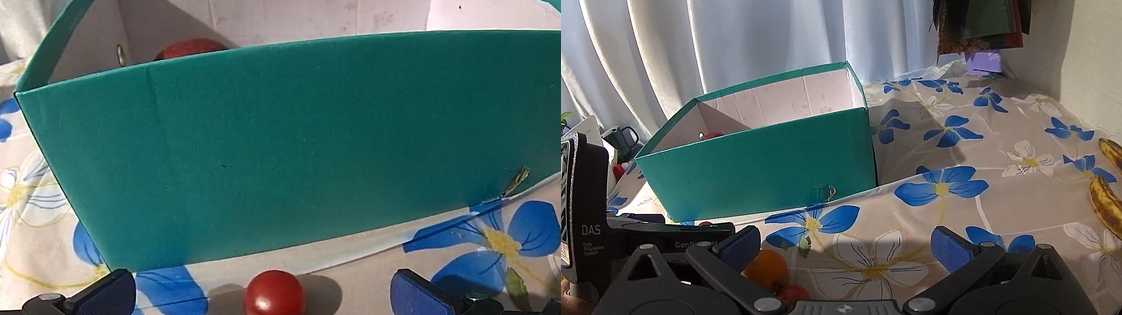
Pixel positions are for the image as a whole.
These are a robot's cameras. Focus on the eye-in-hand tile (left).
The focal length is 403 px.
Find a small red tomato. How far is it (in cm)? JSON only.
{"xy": [274, 300], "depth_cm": 15.7}
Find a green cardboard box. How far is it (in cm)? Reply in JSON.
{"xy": [314, 122], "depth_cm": 14.5}
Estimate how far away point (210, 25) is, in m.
0.32
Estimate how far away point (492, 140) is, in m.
0.17
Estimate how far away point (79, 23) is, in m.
0.20
